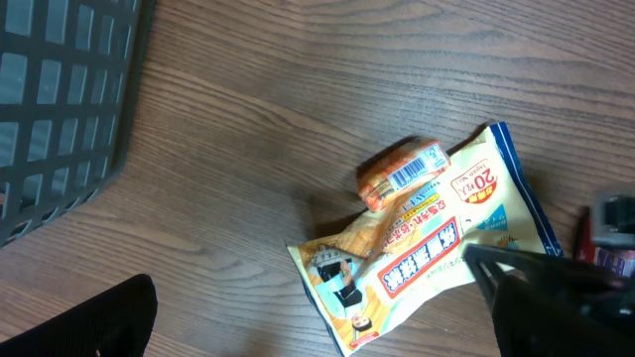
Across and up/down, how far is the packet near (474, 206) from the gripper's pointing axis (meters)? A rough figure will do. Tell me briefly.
Go 0.13 m right and 0.07 m down.
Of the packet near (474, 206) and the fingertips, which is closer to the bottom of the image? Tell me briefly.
The fingertips are closer to the bottom edge than the packet near (474, 206).
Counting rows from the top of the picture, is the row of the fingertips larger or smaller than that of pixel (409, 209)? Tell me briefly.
The row number is larger for the fingertips.
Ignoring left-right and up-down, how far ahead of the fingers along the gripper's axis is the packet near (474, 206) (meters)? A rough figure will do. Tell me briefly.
0.17 m along the approach axis.
